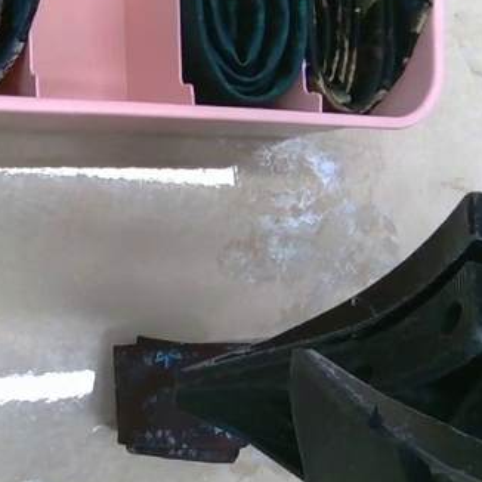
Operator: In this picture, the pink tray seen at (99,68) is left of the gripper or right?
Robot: left
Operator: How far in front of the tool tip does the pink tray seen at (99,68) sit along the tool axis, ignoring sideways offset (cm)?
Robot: 18.2cm
